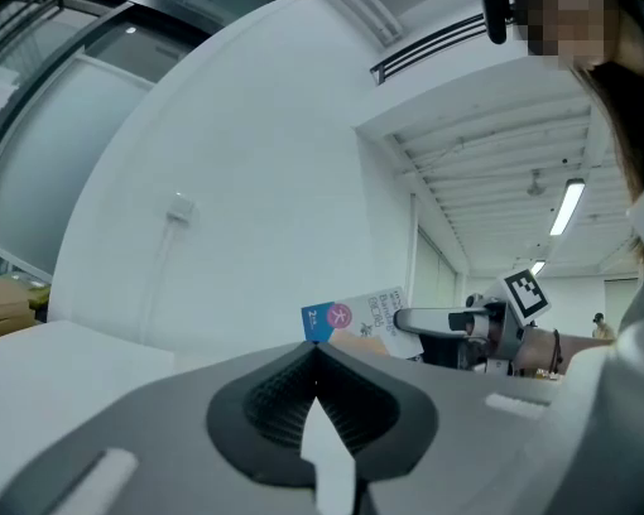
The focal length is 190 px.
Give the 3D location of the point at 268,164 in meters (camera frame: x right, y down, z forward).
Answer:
(-0.267, -0.465, 0.869)

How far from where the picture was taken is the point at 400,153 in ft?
5.56

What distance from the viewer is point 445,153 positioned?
1.58 meters

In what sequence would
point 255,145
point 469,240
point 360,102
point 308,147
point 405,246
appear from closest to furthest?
point 255,145 < point 308,147 < point 360,102 < point 405,246 < point 469,240

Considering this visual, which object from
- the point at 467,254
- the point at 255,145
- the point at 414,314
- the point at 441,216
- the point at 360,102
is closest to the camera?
the point at 414,314

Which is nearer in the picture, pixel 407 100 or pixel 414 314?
pixel 414 314

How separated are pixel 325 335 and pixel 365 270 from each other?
123.2 cm

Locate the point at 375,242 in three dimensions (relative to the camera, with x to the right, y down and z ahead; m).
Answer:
(0.427, -0.114, 1.486)

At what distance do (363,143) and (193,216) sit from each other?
1421 mm

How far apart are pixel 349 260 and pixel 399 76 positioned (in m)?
1.58

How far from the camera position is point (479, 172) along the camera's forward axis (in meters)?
1.64

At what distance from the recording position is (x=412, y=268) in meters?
1.89

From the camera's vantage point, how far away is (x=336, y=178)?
3.926ft

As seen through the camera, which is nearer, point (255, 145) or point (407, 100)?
point (255, 145)

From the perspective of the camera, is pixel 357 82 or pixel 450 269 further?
pixel 450 269

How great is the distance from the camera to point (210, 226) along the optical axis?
0.70m

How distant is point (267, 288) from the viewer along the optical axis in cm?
86.3

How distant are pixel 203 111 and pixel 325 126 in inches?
31.28

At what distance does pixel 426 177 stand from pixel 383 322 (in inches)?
94.73

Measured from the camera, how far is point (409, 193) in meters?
2.05

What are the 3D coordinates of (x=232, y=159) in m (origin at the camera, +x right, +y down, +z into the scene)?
(-0.402, -0.442, 0.749)

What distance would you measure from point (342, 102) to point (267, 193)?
115.0 cm

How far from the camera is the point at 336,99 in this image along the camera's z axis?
1.25m
